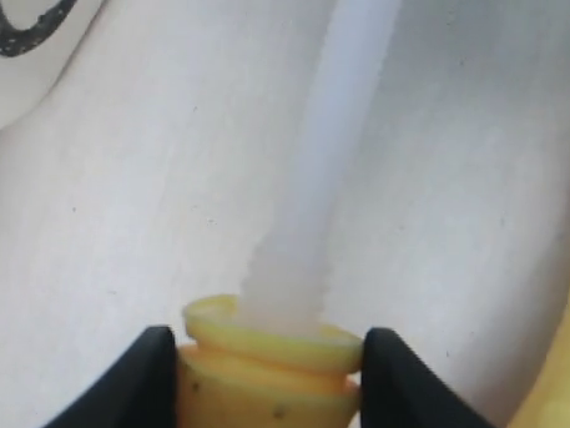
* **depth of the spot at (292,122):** 217 mm
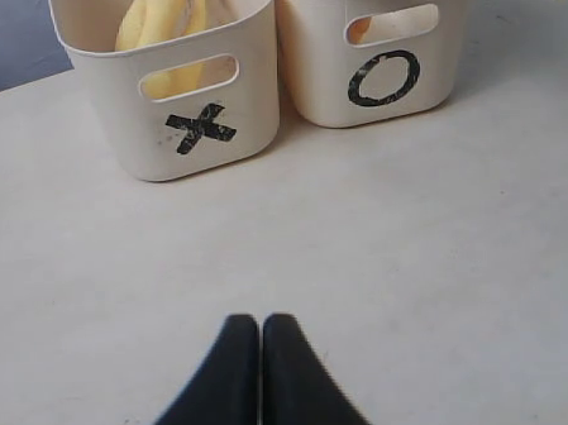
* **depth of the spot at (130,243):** 512 mm
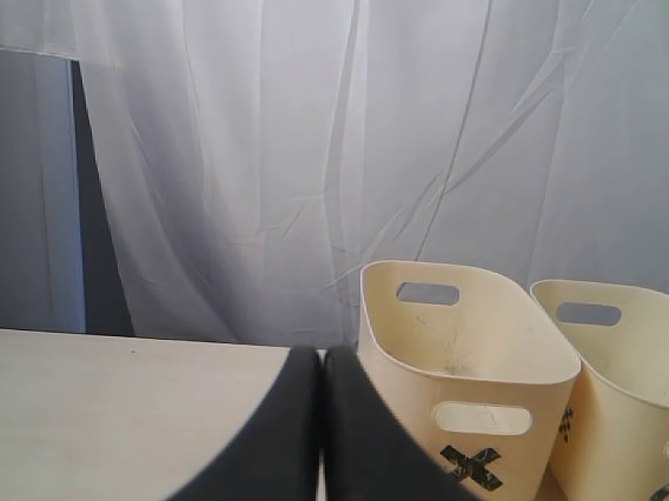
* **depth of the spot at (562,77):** 758 mm
